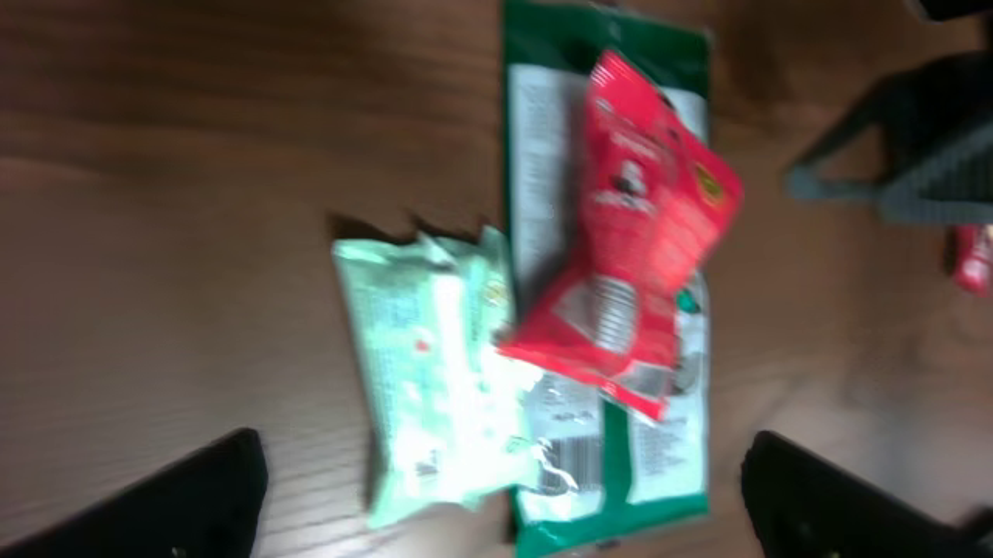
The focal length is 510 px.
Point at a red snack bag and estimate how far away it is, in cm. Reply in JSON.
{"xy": [660, 191], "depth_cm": 23.1}
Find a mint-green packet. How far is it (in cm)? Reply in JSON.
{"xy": [425, 287], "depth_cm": 22.1}
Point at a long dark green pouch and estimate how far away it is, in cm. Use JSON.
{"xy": [622, 482], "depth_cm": 28.2}
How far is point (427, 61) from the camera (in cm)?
24.8
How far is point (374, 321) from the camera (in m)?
0.213
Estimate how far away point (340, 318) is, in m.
0.232
